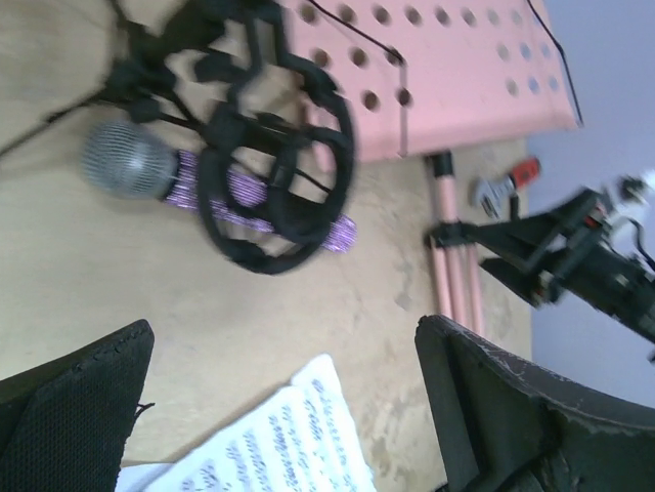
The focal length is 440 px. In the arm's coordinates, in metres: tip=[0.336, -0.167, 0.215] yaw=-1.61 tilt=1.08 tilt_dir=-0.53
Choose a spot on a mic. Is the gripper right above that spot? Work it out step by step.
Mic: at (134, 166)
Going straight down, the gripper lands at: (104, 300)
Error right in the image ≈ 0.002 m
Error up in the image ≈ 0.084 m
Image right, in the arm's axes = (cos(yaw), sin(yaw)) = (cos(-1.61), sin(-1.61)) = (-0.039, -0.999)
Image up, in the arm's axes = (-sin(yaw), cos(yaw)) = (0.999, -0.039)
Move = error right * image right + error up * image up = 0.002 * (-0.039, -0.999) + 0.084 * (0.999, -0.039) = (0.084, -0.005) m
New position = tip + move = (0.336, -0.167) + (0.084, -0.005) = (0.420, -0.172) m
Distance to move = sqrt(0.084^2 + (-0.005)^2) = 0.084 m
Lined up (within 0.02 m)? 0.084 >= 0.02, so no
